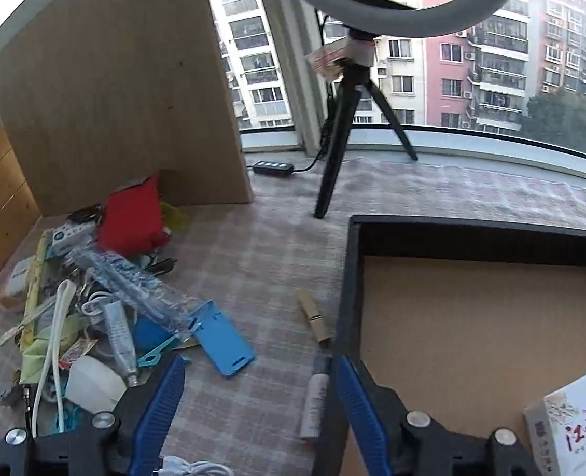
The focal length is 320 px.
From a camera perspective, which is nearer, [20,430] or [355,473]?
[20,430]

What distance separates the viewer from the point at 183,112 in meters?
0.378

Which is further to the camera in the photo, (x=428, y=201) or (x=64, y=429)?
(x=428, y=201)

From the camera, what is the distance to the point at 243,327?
301 millimetres

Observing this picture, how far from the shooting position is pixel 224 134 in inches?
15.15

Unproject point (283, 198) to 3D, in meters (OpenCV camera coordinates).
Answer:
(-0.012, -0.054, 0.431)

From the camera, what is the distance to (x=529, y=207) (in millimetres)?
347

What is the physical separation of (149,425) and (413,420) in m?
0.073

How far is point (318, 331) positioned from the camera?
0.273 metres

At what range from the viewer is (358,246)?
0.289 metres

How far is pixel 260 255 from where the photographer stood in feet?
1.194

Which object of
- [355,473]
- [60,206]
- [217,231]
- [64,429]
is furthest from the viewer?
[60,206]

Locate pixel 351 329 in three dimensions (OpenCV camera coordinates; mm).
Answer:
(45, 68, 234)

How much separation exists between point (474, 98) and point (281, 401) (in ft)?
2.084

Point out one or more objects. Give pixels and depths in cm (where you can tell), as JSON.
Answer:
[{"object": "tripod", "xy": [355, 83], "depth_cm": 32.1}, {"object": "small tube", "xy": [315, 403], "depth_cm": 22.0}, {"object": "blue phone case", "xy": [225, 340], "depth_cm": 28.4}, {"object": "brown floor", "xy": [482, 333], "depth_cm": 24.7}, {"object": "white coiled cable", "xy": [196, 472]}]

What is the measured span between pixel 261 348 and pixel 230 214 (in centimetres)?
20.8

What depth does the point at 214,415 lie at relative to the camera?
24.0cm

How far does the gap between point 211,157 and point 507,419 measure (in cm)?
44.2
